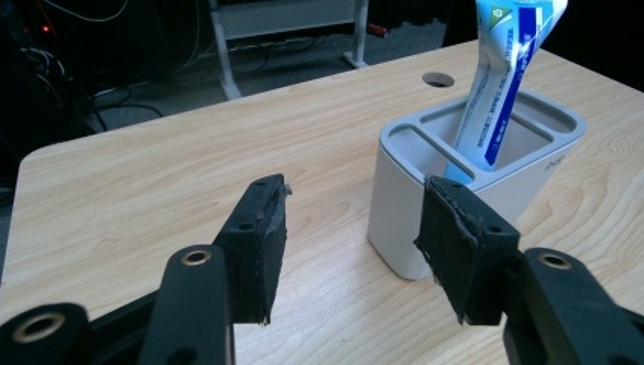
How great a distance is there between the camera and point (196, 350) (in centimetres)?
4.7

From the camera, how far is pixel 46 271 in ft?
0.898

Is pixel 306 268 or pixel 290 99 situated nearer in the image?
pixel 306 268

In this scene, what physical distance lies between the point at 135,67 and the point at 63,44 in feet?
1.006

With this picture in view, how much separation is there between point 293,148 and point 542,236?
0.269 metres

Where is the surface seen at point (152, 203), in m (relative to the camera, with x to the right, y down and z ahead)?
(-0.169, 0.020, 0.328)

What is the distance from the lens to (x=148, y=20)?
48.96 inches

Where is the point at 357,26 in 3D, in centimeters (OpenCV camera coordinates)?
(18.7, -82.6, 173.7)

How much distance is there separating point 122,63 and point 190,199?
145.5cm

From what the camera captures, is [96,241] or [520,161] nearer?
[520,161]

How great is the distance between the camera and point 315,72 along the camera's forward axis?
182.2 centimetres

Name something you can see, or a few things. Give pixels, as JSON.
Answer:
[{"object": "holder", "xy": [474, 186]}]

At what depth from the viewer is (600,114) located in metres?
0.447

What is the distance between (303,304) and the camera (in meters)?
0.258

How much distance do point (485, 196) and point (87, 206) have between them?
1.163ft

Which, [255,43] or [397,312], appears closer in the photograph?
[397,312]

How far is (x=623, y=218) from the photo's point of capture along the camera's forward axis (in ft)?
1.055

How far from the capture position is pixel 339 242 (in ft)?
0.982
